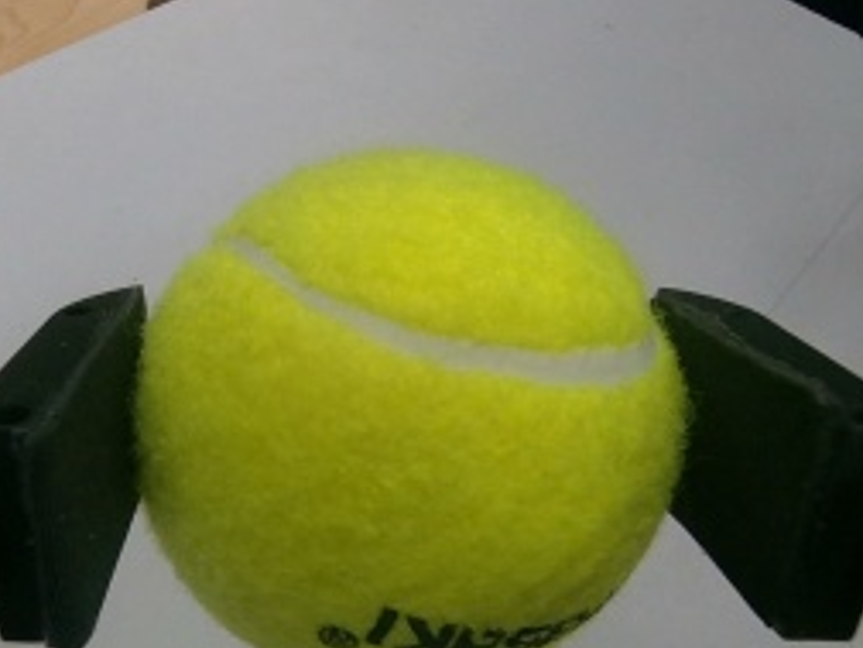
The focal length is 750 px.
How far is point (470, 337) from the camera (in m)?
0.08
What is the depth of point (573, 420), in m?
0.08
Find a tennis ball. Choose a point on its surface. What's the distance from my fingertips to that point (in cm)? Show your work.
Where the fingertips would meet: at (382, 372), depth ~ 10.8 cm
Tennis ball: at (412, 402), depth ~ 7.8 cm
Ahead = object depth - fingertip depth = 7.8 - 10.8 = -3.0 cm
Right of the fingertips ~ 0.2 cm
Down from the fingertips ~ 0.4 cm
Straight-line distance = sqrt(ahead**2 + right**2 + down**2) = sqrt((-3.0)**2 + 0.2**2 + 0.4**2) = 3.0 cm
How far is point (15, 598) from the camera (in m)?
0.08
